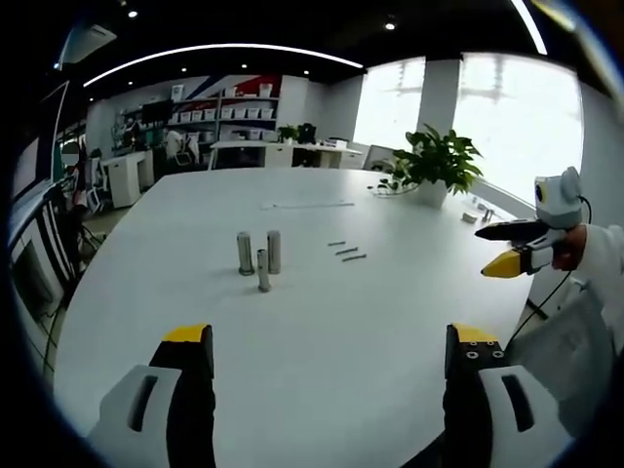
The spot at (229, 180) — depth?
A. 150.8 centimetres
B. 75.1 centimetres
B
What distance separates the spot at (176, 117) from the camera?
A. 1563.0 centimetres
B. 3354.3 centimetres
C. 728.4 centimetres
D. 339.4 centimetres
D
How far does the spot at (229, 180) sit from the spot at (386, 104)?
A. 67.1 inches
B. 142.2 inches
B
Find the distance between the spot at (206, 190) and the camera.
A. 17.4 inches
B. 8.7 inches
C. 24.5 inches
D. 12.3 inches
C
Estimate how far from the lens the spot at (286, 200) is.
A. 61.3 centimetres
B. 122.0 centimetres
A
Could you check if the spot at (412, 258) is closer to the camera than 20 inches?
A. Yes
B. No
A
